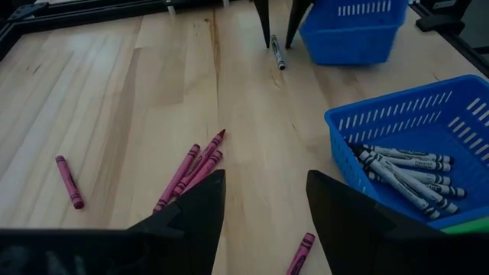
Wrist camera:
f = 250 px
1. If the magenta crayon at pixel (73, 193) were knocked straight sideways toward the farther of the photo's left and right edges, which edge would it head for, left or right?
right
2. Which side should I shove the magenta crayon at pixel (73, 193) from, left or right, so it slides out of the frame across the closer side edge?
right
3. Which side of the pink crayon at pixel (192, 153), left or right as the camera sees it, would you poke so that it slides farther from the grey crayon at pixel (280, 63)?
right
